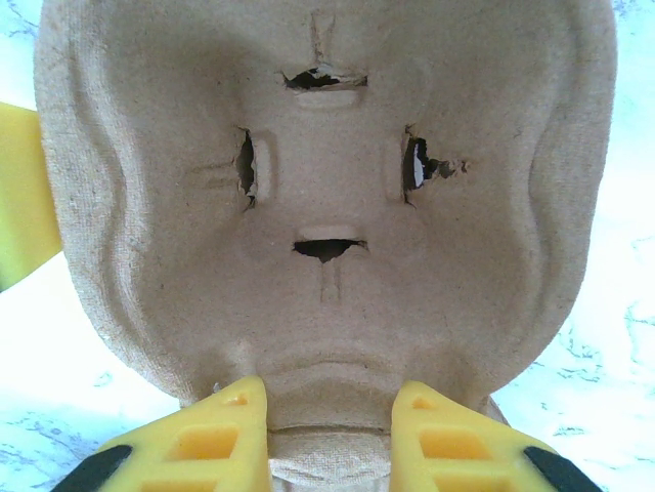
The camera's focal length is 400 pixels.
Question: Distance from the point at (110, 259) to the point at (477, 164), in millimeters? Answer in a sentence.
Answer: A straight line from the point at (477, 164) to the point at (110, 259) would be 80 mm long.

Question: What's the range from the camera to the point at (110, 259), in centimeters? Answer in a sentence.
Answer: From the viewpoint of this photo, the point at (110, 259) is 7.7 cm away.

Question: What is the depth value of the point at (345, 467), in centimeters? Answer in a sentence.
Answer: The z-distance from the camera to the point at (345, 467) is 8.2 cm.

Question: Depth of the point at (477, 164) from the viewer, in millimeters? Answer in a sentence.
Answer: Looking through the camera, the point at (477, 164) is about 91 mm away.

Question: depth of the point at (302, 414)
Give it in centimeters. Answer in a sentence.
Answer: The point at (302, 414) lies at roughly 8.2 cm from the camera.

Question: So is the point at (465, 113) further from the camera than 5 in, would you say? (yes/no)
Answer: no

